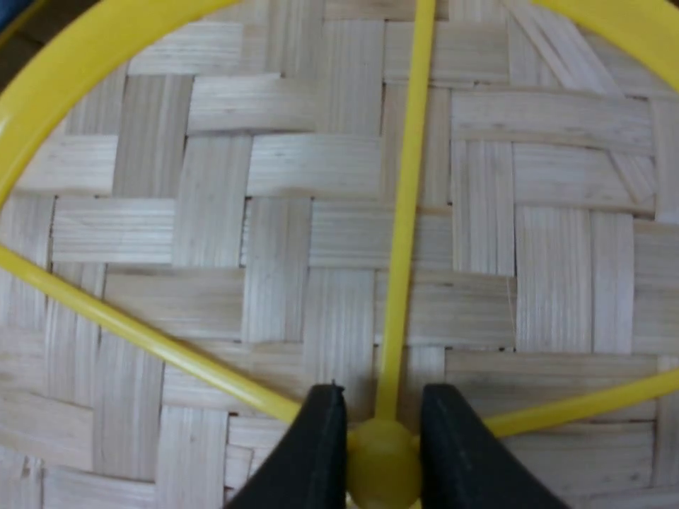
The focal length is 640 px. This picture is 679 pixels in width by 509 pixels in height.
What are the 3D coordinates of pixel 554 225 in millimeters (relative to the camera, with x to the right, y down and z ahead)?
(41, -6, 122)

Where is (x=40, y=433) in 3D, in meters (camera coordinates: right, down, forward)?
(-0.061, 0.036, 0.133)

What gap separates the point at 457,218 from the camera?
0.124 meters

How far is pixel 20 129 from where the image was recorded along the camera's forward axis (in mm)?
142

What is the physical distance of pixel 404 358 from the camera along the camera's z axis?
123 mm

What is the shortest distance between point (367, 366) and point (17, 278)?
75 millimetres

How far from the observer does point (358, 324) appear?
12.2 cm

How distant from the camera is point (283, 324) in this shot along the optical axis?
12.3cm

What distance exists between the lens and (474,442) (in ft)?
0.298

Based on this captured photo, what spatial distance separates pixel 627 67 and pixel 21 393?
0.140m

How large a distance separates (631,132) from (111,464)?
4.78 inches

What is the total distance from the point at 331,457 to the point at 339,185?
5.6 centimetres

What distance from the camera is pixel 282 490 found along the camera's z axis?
0.081 metres

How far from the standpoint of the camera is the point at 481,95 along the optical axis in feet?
0.421

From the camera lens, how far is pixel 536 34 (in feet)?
0.422

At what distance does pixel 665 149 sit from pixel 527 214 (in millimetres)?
30

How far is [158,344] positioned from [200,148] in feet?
0.134

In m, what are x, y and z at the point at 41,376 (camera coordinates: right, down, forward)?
(-0.060, 0.025, 0.133)
